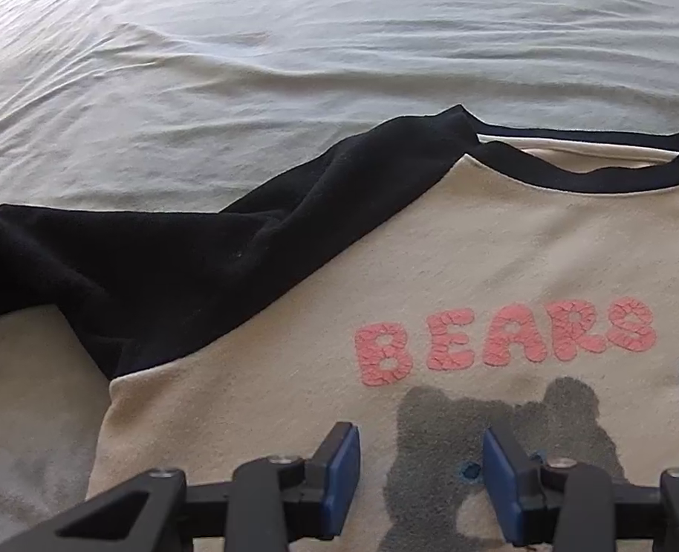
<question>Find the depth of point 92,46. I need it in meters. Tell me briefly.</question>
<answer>0.511 m from the camera.</answer>
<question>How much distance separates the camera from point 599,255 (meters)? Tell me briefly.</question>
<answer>That's 0.212 m.</answer>
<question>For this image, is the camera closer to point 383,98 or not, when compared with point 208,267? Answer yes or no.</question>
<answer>no</answer>
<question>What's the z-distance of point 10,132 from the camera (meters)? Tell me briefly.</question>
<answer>Depth: 0.392 m.</answer>
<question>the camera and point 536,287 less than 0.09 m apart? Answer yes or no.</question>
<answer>no</answer>
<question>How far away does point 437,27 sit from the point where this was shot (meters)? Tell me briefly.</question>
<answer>Depth: 0.415 m.</answer>
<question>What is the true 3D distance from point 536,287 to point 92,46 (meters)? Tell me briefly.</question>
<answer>It's about 0.522 m.</answer>
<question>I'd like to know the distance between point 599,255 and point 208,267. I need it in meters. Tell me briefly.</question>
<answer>It's about 0.159 m.</answer>
